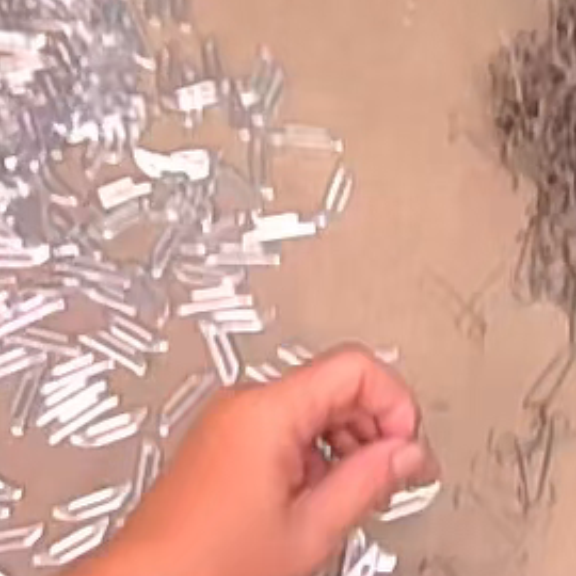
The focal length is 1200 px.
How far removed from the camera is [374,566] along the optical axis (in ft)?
1.69

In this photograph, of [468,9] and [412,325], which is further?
[468,9]

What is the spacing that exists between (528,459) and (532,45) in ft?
0.62

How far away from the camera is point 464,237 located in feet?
1.91

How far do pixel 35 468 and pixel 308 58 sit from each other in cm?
25.1

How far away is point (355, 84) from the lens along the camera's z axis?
2.037 feet

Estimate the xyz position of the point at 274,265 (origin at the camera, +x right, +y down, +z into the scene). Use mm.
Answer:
(-6, -10, 578)

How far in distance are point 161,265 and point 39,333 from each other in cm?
6.6

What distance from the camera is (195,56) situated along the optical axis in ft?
2.05

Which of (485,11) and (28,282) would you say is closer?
(28,282)

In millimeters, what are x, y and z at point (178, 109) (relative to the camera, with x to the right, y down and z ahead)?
(-54, -88, 612)

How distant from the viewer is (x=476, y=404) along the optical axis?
54.7 cm

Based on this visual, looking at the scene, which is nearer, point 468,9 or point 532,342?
point 532,342

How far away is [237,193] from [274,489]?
0.786 feet

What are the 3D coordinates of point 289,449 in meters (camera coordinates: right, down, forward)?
(0.000, 0.053, 0.387)

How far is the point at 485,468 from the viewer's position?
533mm

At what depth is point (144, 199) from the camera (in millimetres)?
592

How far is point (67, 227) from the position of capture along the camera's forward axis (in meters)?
0.59

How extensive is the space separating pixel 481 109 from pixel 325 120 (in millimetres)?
78

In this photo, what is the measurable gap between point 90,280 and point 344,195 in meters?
0.13

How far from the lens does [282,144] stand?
1.968 feet
